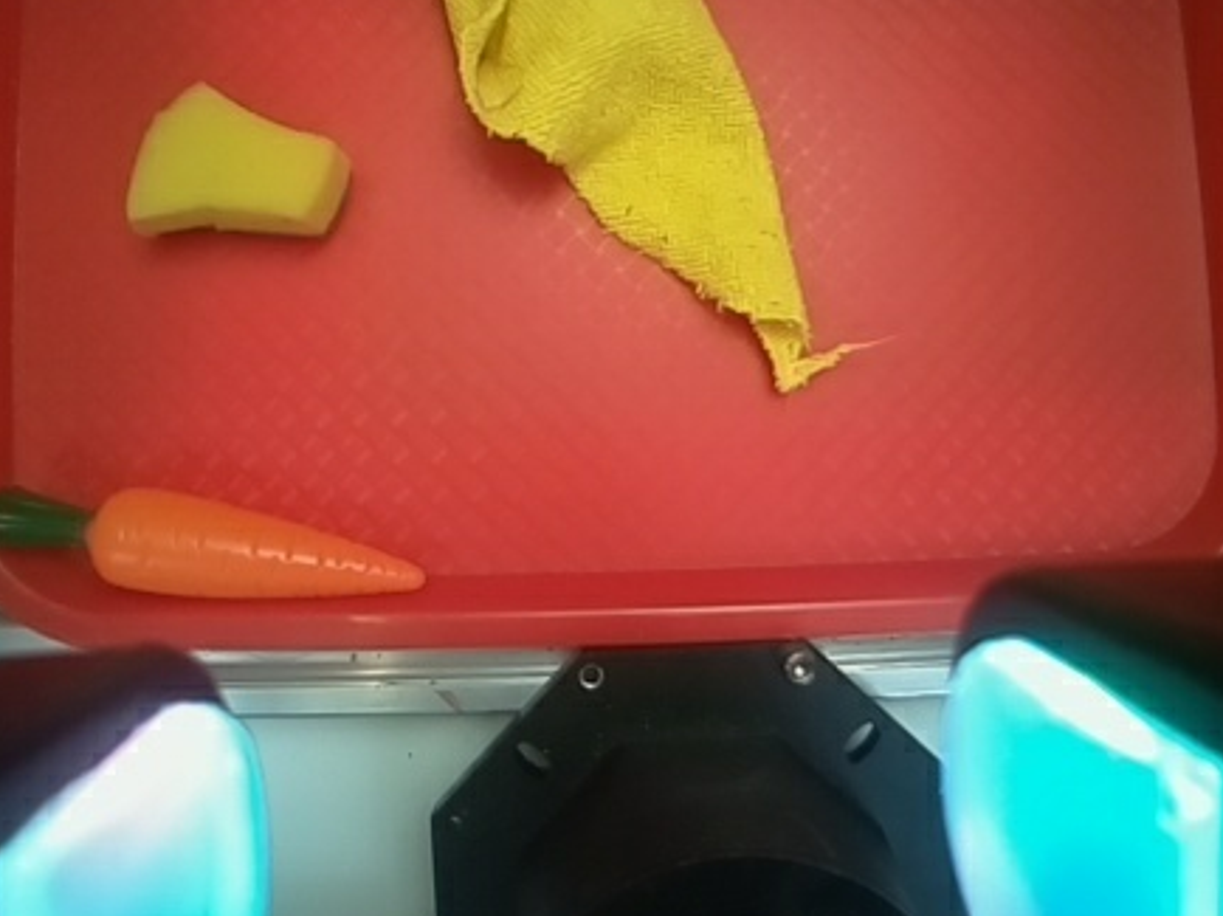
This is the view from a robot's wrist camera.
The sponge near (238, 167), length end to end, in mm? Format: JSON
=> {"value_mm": 66}
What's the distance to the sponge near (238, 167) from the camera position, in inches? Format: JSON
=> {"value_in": 10.9}
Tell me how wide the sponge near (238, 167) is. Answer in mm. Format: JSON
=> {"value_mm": 39}
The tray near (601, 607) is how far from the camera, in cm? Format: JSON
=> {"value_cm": 26.7}
